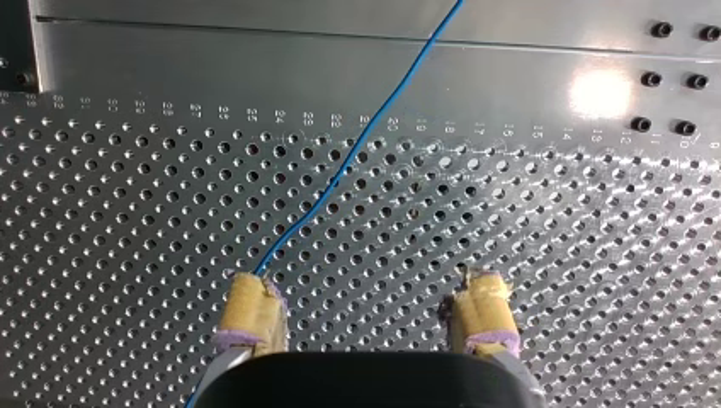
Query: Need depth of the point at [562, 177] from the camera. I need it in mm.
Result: 364 mm.
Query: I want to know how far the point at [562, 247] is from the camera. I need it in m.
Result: 0.380 m.
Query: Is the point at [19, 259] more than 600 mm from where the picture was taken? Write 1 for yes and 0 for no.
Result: 0
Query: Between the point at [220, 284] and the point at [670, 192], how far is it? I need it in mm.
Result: 342 mm.
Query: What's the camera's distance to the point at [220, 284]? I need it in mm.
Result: 409 mm.
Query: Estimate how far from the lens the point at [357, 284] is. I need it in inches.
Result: 15.9 in.
